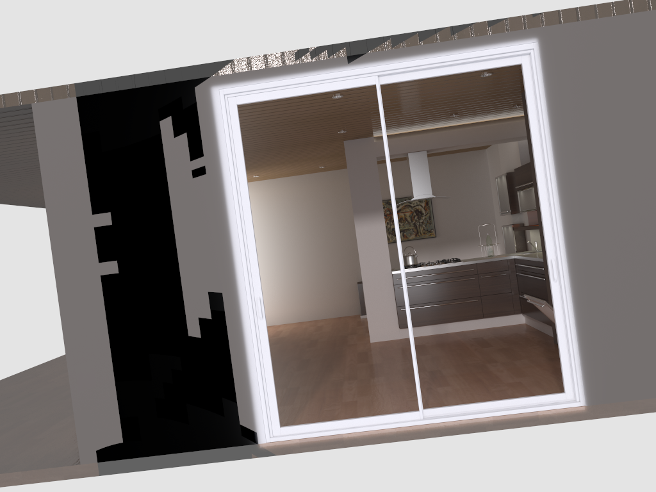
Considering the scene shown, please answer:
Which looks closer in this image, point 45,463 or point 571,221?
point 571,221

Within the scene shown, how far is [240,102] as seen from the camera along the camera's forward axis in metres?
4.15

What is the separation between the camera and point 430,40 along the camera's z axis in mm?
4049

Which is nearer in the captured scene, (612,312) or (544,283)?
(612,312)

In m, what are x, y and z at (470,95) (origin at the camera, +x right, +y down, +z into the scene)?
(1.46, -1.55, 5.84)

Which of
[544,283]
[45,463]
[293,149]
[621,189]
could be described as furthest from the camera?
[293,149]

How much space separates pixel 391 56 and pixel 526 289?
4.01 meters

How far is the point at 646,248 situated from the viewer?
399cm

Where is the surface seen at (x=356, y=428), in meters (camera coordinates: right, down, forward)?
(0.21, 1.32, 4.12)

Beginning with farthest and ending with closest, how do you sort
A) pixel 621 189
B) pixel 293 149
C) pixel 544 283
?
pixel 293 149 → pixel 544 283 → pixel 621 189

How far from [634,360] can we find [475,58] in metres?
2.42

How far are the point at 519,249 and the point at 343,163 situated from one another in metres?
3.26

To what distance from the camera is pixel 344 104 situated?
550 centimetres

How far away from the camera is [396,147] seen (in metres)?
7.50

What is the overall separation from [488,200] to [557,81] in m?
6.48

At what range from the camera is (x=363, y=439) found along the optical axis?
13.5 ft

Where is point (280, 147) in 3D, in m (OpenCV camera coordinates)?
(-0.61, -1.28, 7.36)

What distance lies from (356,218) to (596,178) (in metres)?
3.84

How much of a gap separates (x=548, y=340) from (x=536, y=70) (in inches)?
131

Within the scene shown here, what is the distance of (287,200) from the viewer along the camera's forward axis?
34.5ft

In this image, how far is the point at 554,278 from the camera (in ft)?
13.3

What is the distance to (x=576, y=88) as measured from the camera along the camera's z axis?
4.00 m

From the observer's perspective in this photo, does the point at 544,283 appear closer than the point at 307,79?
No
